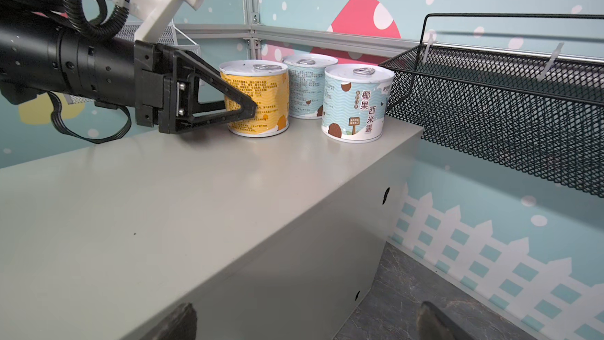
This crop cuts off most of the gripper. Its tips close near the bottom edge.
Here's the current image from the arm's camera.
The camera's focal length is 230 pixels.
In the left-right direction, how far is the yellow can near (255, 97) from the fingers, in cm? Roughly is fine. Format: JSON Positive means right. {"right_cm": -5}
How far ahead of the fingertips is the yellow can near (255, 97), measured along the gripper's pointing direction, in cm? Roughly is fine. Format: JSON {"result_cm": 19}
